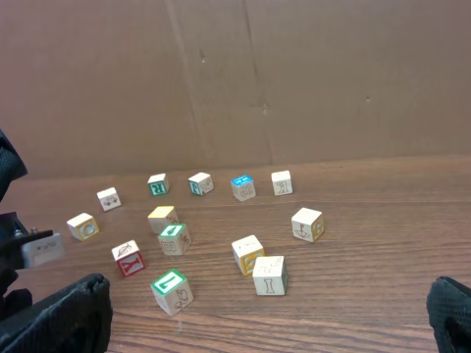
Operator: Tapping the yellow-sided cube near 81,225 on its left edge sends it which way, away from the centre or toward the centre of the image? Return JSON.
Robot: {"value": "toward the centre"}
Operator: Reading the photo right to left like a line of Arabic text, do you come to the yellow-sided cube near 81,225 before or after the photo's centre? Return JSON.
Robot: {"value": "after"}
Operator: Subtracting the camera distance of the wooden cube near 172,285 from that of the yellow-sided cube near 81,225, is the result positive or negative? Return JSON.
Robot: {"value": "positive"}
